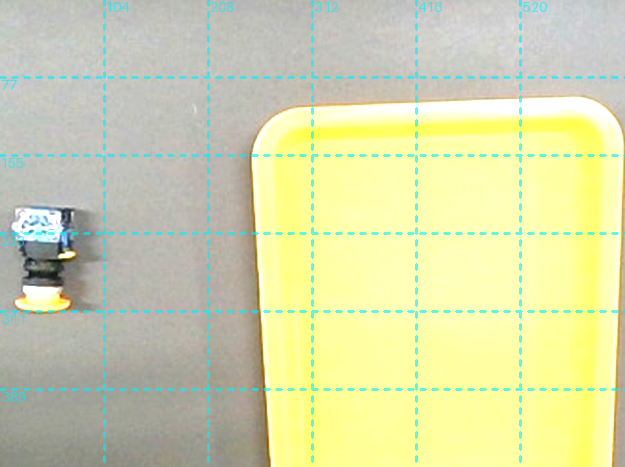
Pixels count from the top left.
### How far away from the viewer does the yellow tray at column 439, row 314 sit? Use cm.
58.0 centimetres

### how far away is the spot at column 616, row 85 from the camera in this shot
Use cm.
55.7 centimetres

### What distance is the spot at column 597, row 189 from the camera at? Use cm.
54.6 centimetres

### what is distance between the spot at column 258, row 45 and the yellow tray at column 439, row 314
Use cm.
24.6 centimetres

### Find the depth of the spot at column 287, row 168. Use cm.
56.1 centimetres

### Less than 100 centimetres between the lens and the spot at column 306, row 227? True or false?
True

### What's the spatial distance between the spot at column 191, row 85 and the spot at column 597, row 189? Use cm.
31.0 centimetres

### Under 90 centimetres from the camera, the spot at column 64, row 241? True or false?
True

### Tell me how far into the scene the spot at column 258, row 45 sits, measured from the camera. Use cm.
56.1 centimetres

